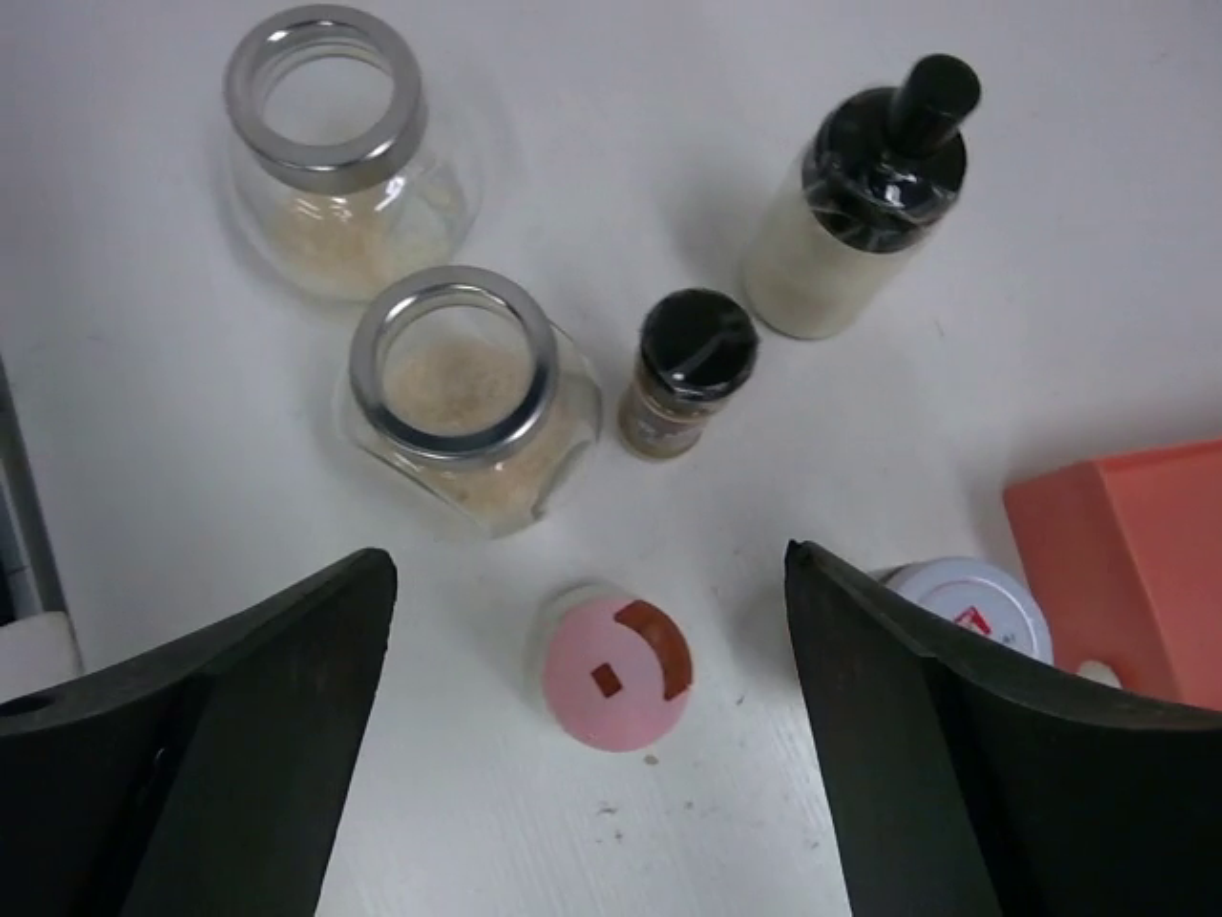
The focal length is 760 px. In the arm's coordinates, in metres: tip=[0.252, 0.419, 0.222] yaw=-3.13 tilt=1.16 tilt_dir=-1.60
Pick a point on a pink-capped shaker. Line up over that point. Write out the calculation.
Pink-capped shaker: pixel (615, 669)
Where the gripper would land: (570, 605)
Gap right in the picture ~ 0.013 m
Gap up in the picture ~ -0.019 m
Picture right, in the arm's axes = (cos(yaw), sin(yaw)) = (cos(-3.13), sin(-3.13)) = (-1.000, -0.012)
Picture up, in the arm's axes = (-sin(yaw), cos(yaw)) = (0.012, -1.000)
Move = gap right * picture right + gap up * picture up = 0.013 * (-1.000, -0.012) + (-0.019) * (0.012, -1.000) = (-0.013, 0.019) m
Goal = tip + move = (0.252, 0.419) + (-0.013, 0.019) = (0.239, 0.438) m
Distance to move = sqrt((-0.013)**2 + 0.019**2) = 0.023 m
Lined up before moving (within 0.02 m)? 0.023 >= 0.02, so no
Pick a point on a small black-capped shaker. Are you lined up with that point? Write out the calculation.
Small black-capped shaker: pixel (684, 375)
Where the gripper would land: (570, 605)
Gap right in the picture ~ 0.037 m
Gap up in the picture ~ 0.076 m
Picture right, in the arm's axes = (cos(yaw), sin(yaw)) = (cos(-3.13), sin(-3.13)) = (-1.000, -0.012)
Picture up, in the arm's axes = (-sin(yaw), cos(yaw)) = (0.012, -1.000)
Move = gap right * picture right + gap up * picture up = 0.037 * (-1.000, -0.012) + 0.076 * (0.012, -1.000) = (-0.036, -0.076) m
Goal = tip + move = (0.252, 0.419) + (-0.036, -0.076) = (0.216, 0.343) m
Distance to move = sqrt((-0.036)**2 + (-0.076)**2) = 0.084 m
Lined up (within 0.02 m)? 0.084 >= 0.02, so no
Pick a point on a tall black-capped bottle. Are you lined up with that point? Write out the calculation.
Tall black-capped bottle: pixel (860, 201)
Where the gripper would land: (570, 605)
Gap right in the picture ~ 0.102 m
Gap up in the picture ~ 0.143 m
Picture right, in the arm's axes = (cos(yaw), sin(yaw)) = (cos(-3.13), sin(-3.13)) = (-1.000, -0.012)
Picture up, in the arm's axes = (-sin(yaw), cos(yaw)) = (0.012, -1.000)
Move = gap right * picture right + gap up * picture up = 0.102 * (-1.000, -0.012) + 0.143 * (0.012, -1.000) = (-0.100, -0.144) m
Goal = tip + move = (0.252, 0.419) + (-0.100, -0.144) = (0.152, 0.275) m
Distance to move = sqrt((-0.100)**2 + (-0.144)**2) = 0.175 m
Lined up (within 0.02 m)? 0.175 >= 0.02, so no
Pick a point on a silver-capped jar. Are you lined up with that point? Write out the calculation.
Silver-capped jar: pixel (965, 602)
Where the gripper would land: (570, 605)
Gap right in the picture ~ 0.132 m
Gap up in the picture ~ 0.002 m
Picture right, in the arm's axes = (cos(yaw), sin(yaw)) = (cos(-3.13), sin(-3.13)) = (-1.000, -0.012)
Picture up, in the arm's axes = (-sin(yaw), cos(yaw)) = (0.012, -1.000)
Move = gap right * picture right + gap up * picture up = 0.132 * (-1.000, -0.012) + 0.002 * (0.012, -1.000) = (-0.132, -0.004) m
Goal = tip + move = (0.252, 0.419) + (-0.132, -0.004) = (0.120, 0.415) m
Distance to move = sqrt((-0.132)**2 + (-0.004)**2) = 0.132 m
Lined up (within 0.02 m)? 0.132 >= 0.02, so no
